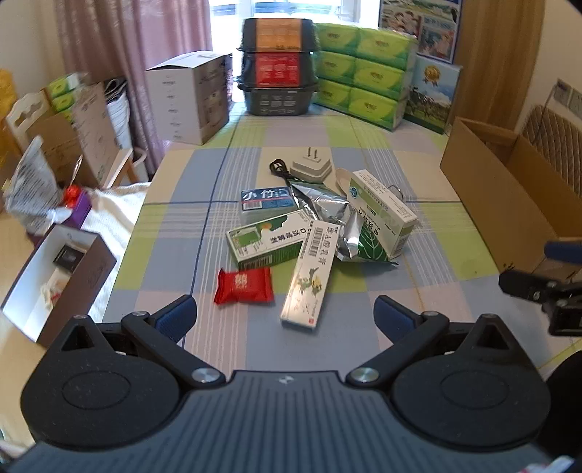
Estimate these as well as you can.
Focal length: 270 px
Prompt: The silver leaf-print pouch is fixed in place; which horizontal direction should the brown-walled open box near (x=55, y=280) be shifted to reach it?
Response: right

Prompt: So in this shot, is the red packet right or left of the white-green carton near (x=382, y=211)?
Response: left

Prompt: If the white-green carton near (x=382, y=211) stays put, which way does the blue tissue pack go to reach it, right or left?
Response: right

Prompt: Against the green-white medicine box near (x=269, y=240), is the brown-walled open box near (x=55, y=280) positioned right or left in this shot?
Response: left

